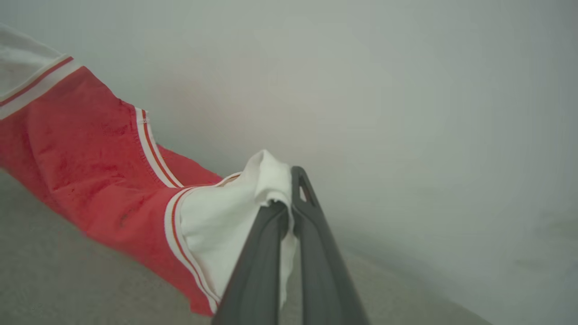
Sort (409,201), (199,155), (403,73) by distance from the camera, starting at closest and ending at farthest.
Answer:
(403,73), (409,201), (199,155)

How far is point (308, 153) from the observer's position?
39.0 centimetres

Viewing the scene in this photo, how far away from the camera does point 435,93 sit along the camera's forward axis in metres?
0.28

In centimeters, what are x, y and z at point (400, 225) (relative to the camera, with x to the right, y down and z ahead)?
(20.7, 12.1, 40.2)

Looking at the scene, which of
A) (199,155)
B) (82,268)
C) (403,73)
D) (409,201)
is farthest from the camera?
(199,155)

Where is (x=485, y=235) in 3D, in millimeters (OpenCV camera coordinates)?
(331, 126, 355)

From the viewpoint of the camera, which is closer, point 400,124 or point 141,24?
point 400,124

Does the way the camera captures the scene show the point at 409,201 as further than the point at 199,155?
No

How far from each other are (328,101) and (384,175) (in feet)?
0.51

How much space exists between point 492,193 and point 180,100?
55.3 cm

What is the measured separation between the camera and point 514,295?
396 millimetres

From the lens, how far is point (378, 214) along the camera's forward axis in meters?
0.41

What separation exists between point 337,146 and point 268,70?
164 millimetres

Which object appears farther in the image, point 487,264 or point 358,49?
point 487,264

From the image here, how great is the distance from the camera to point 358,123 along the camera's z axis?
0.34 metres

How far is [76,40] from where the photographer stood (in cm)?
44.1

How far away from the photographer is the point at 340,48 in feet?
0.96

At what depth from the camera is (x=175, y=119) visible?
17.95 inches

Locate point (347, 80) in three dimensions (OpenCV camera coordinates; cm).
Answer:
(8.4, -11.3, 31.0)

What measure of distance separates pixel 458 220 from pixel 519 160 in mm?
127

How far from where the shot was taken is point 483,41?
23.9 cm

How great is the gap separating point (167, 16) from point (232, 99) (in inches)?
6.52

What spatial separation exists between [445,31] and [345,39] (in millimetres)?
114
